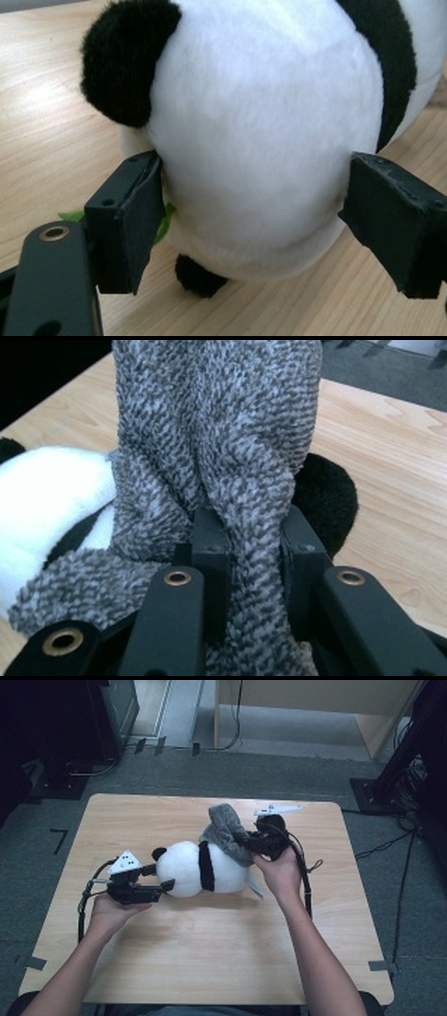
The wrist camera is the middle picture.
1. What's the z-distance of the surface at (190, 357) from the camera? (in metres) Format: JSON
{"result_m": 0.094}
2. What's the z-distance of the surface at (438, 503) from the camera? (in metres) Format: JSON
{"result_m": 0.264}
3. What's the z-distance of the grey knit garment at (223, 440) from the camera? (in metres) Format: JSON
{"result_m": 0.088}
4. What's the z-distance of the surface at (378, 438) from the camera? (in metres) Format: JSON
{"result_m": 0.313}
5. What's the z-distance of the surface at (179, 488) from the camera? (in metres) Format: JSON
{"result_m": 0.103}
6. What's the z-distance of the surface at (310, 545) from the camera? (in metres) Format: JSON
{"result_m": 0.079}
